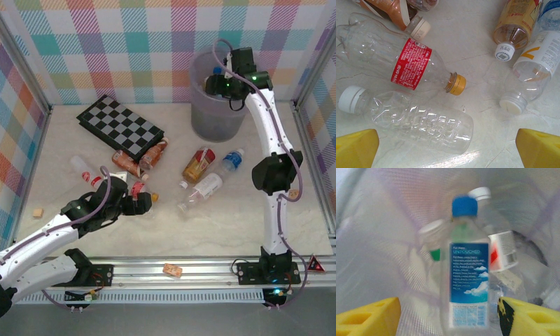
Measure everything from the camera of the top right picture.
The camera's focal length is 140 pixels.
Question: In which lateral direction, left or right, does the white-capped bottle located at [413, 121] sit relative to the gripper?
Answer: Left.

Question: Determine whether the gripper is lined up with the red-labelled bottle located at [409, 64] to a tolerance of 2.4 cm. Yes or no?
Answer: No.

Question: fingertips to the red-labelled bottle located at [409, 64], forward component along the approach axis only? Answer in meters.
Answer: 0.079 m.

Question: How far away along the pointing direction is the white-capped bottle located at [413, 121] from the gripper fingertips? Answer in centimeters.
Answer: 5.3 cm.

